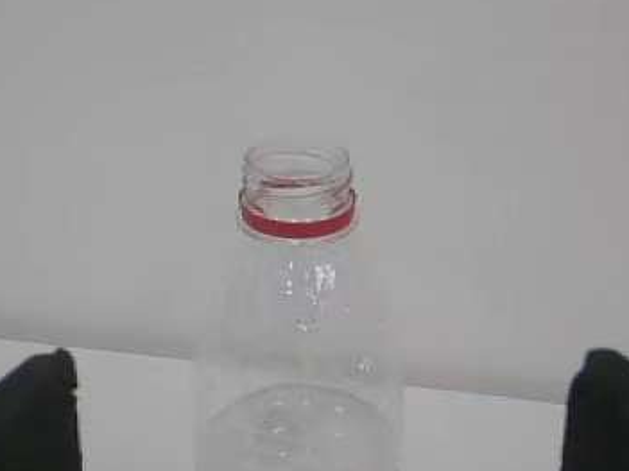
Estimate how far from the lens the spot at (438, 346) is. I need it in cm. about 53.4 centimeters
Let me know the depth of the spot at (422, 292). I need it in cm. about 52.1 centimeters
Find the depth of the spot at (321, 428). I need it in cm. about 25.5 centimeters
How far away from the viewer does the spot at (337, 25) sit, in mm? about 453 millimeters
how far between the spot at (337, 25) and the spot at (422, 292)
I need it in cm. about 16.6 centimeters
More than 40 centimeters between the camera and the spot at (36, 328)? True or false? true
